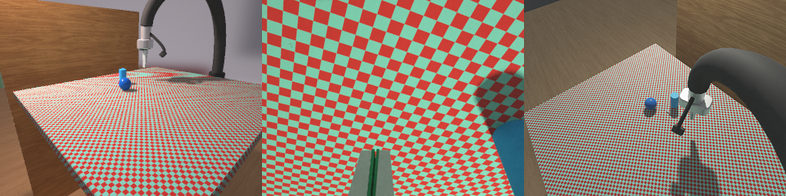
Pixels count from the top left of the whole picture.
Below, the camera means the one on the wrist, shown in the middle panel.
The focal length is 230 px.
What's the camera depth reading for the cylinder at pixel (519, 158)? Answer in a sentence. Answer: The distance between the lens and the cylinder at pixel (519, 158) is 170 mm.
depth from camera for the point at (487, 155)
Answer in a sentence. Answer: From the lens, the point at (487, 155) is about 228 mm away.
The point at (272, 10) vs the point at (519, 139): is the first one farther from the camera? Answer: no
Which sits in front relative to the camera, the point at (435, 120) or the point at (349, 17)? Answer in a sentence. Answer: The point at (435, 120) and the point at (349, 17) differ in depth, and the closer of them is the point at (349, 17).
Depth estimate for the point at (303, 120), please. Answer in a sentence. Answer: The camera sees the point at (303, 120) at a depth of 199 mm.
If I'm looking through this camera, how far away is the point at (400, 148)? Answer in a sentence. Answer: Relative to the camera, the point at (400, 148) sits at a depth of 222 mm.
